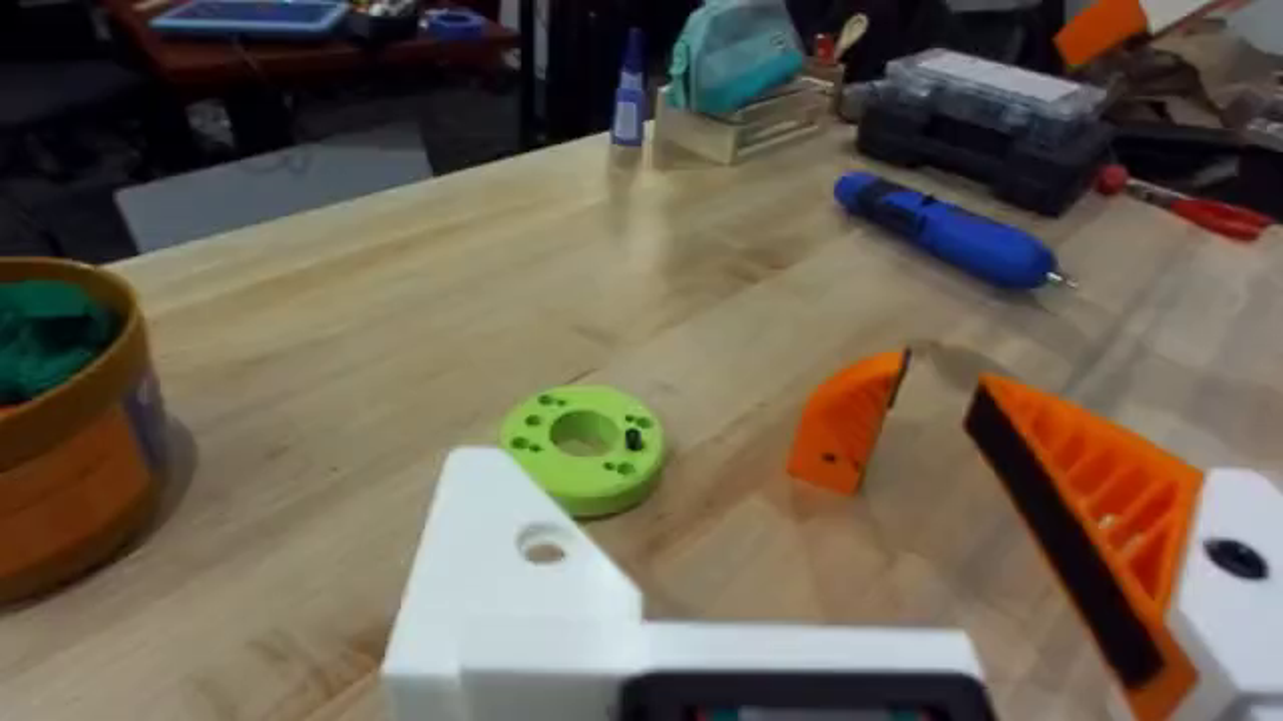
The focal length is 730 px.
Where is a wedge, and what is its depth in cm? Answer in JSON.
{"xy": [846, 419], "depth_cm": 38.0}
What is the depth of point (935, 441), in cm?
44.6
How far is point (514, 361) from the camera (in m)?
0.47
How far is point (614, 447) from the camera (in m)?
0.41
